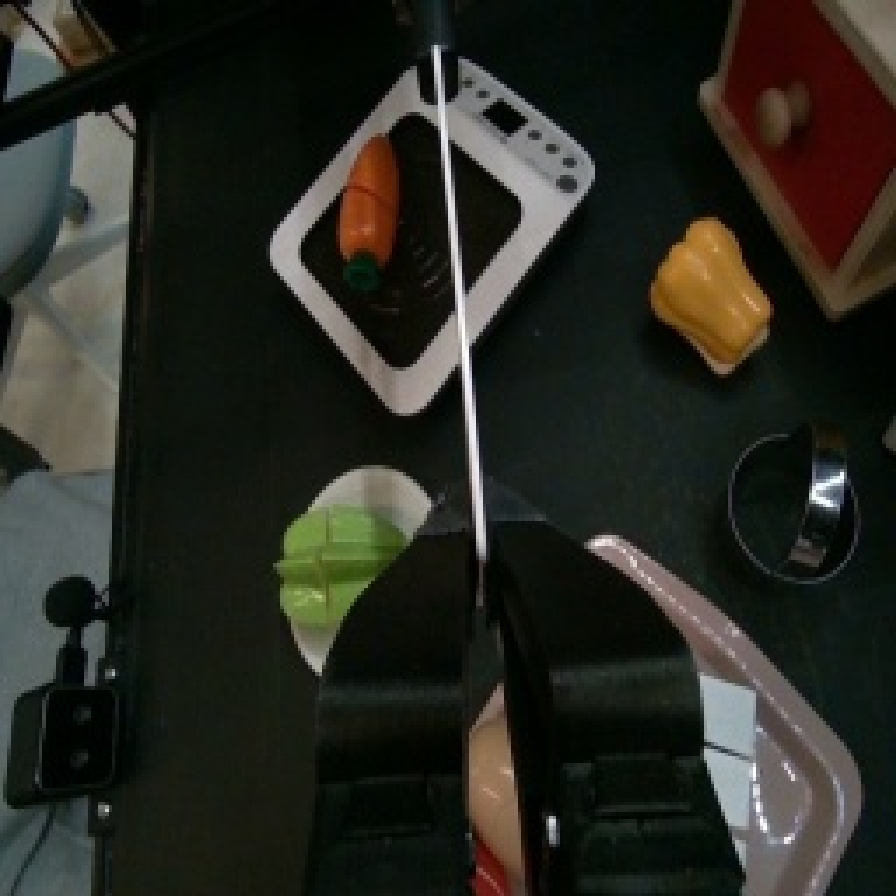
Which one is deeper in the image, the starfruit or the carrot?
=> The carrot.
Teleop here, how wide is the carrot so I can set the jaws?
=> Approximately 4cm.
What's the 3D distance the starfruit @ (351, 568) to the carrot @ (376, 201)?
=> Approximately 21cm.
